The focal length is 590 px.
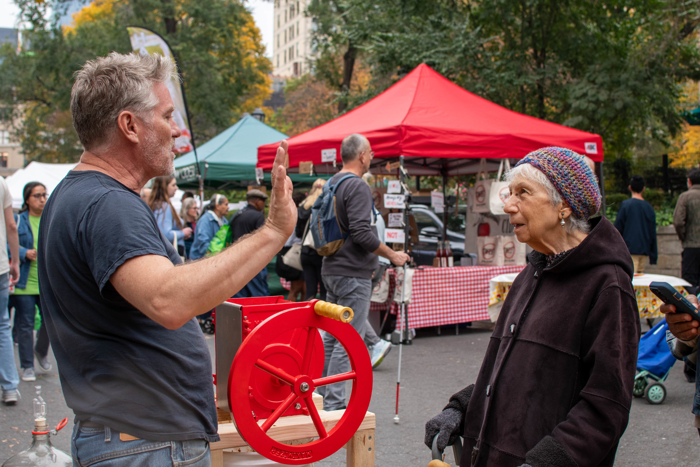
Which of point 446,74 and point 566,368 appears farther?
point 446,74

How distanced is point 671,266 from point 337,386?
928 cm

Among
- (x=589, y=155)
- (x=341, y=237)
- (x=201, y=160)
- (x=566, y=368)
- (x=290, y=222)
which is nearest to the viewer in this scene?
(x=290, y=222)

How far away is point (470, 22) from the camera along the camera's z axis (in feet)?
46.3

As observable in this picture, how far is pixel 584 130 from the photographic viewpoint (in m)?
12.1

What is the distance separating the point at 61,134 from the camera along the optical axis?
31312 mm

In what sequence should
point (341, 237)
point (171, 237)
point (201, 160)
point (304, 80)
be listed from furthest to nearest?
point (304, 80)
point (201, 160)
point (171, 237)
point (341, 237)

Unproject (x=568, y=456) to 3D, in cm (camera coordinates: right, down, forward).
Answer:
(59, 60, 159)

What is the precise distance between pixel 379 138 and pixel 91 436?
586cm

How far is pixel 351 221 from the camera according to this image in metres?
4.44

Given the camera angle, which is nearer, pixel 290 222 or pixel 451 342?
pixel 290 222

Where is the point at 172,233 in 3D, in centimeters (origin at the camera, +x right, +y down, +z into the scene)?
(-191, 0, 635)

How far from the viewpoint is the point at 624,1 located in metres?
12.8

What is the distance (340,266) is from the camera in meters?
4.47

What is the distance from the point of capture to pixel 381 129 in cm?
693

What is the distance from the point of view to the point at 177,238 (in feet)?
22.6

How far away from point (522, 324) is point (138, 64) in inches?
53.7

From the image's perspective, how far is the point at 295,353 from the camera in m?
1.71

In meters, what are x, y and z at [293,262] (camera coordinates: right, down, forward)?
(-0.72, 0.37, 7.55)

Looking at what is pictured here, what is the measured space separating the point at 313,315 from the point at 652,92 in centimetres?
1151

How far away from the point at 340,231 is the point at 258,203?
3.36 m

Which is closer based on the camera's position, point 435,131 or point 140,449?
point 140,449

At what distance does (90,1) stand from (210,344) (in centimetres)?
2042
